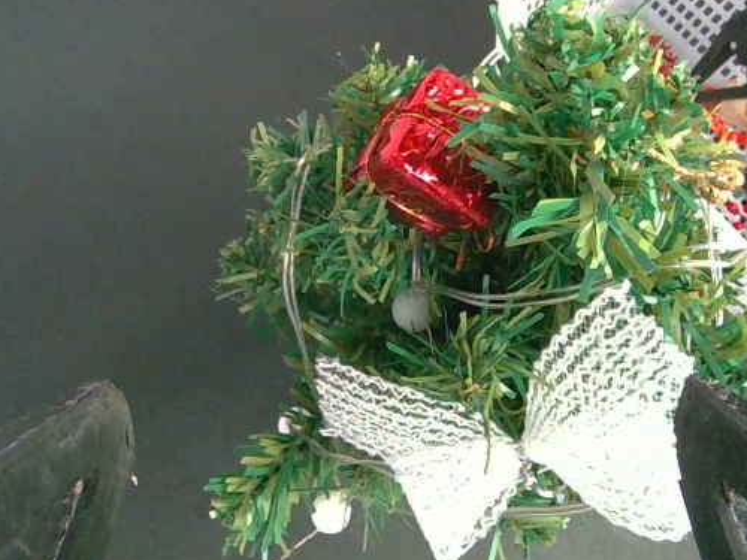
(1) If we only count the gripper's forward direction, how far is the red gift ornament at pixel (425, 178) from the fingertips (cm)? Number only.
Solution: 7.0
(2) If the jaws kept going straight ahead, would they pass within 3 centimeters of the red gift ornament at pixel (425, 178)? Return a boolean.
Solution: true
